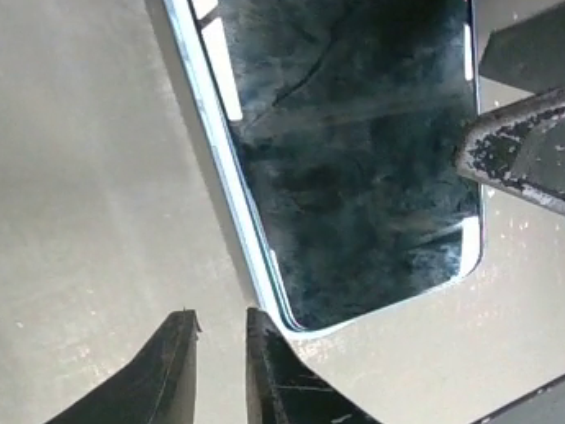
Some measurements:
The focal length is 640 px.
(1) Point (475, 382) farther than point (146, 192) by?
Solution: approx. 12.4 cm
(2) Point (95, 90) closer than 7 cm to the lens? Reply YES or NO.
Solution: NO
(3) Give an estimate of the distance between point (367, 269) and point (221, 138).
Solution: approx. 7.1 cm
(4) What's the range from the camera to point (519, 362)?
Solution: approx. 31.2 cm
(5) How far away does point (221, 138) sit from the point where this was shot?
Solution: approx. 17.3 cm
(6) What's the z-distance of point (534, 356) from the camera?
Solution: approx. 31.6 cm
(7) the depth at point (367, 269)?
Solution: approx. 21.4 cm
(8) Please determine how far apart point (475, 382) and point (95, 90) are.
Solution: approx. 22.7 cm
